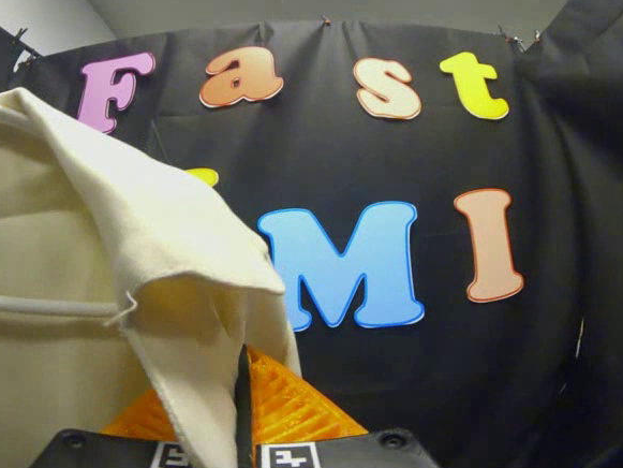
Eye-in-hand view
### what depth is the point at <301, 155> at
(in centimeters) No need to be exact.
~75 centimeters

### what is distance of the point at <465, 337> to the camera
(in centimeters) No need to be exact.
~65 centimeters

### Guess how far the point at <332, 159> is from the lens. (in centimeters) No need to be exact.
~75 centimeters

### distance from camera to the point at <299, 330>? (in centimeters) No need to be exact.
~64 centimeters

